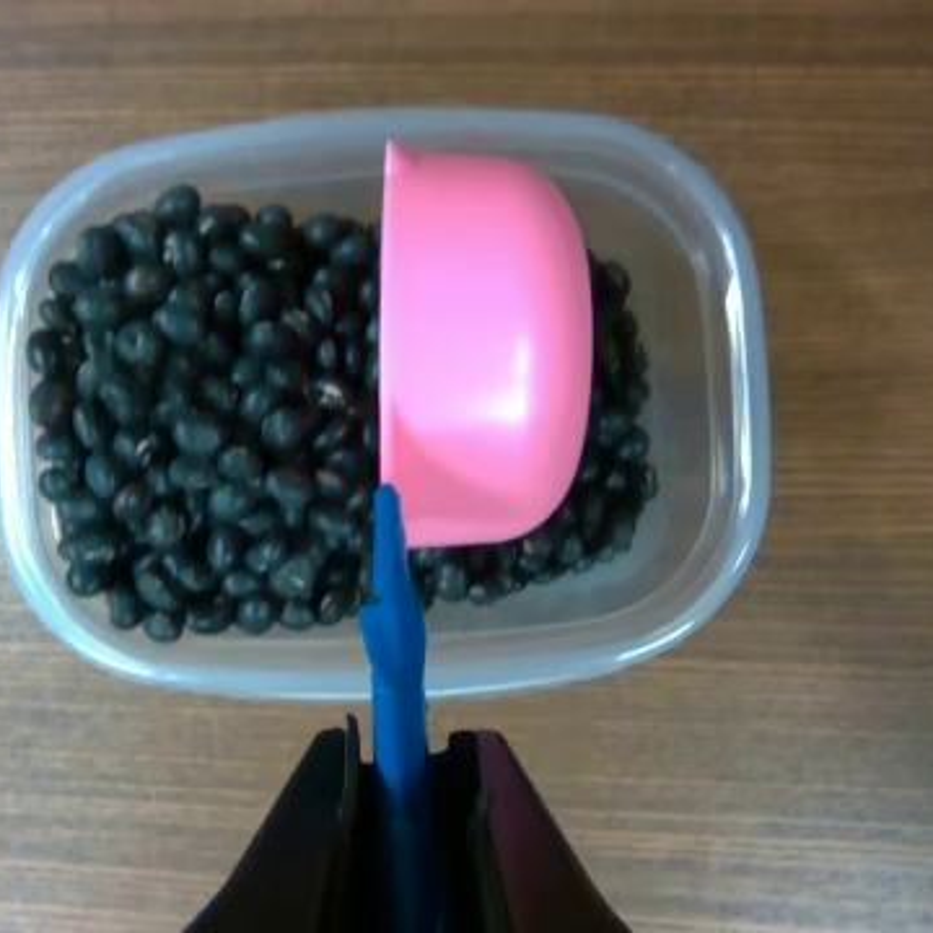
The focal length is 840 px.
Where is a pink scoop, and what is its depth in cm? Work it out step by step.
Pixel: (485, 286)
Edge pixels: (379, 344), (589, 344)
Span in the image = 589 - 379 = 210 px
Real span ~ 3.5 cm
Distance = focal length * real span / span in the image = 840 * 3.5 / 210 = 14.0 cm
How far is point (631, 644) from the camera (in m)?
0.173
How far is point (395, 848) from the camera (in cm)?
7.6
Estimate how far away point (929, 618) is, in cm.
23.8
